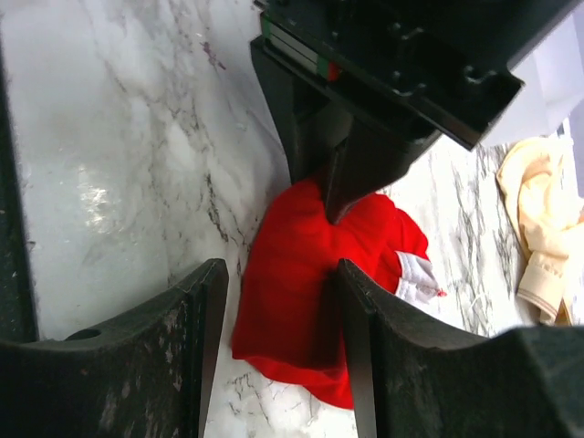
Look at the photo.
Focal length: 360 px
> Camera distance of the red underwear near 306,302? Tell me briefly.
The z-distance from the camera to the red underwear near 306,302 is 14.5 cm.
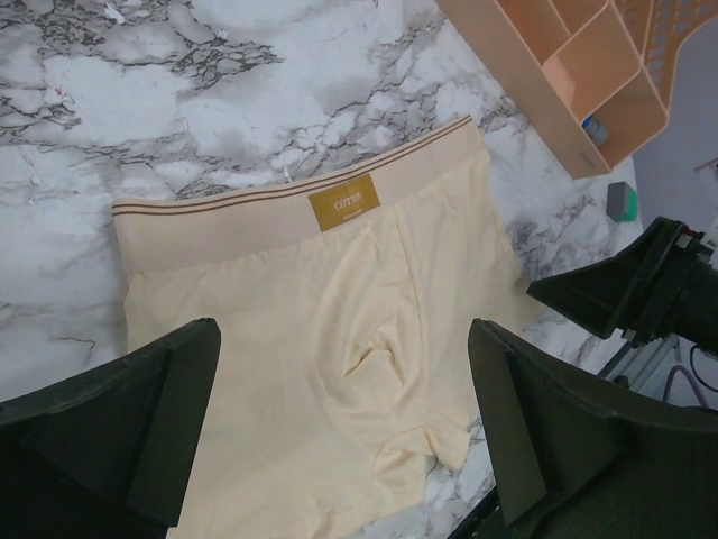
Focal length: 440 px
> Camera distance of the cloth near 325,326? Tell me briefly.
The z-distance from the camera to the cloth near 325,326 is 28.7 cm.
